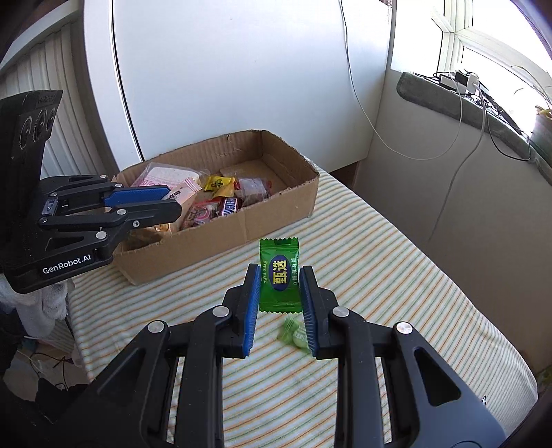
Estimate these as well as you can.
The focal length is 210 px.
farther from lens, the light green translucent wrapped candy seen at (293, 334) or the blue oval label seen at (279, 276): light green translucent wrapped candy
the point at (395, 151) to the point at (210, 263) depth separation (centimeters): 30.1
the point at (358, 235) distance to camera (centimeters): 25.5
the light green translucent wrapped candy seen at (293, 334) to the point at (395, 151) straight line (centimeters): 56.8
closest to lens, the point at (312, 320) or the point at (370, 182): point at (312, 320)
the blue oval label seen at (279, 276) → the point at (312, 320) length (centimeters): 4.3
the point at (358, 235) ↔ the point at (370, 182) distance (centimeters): 48.1
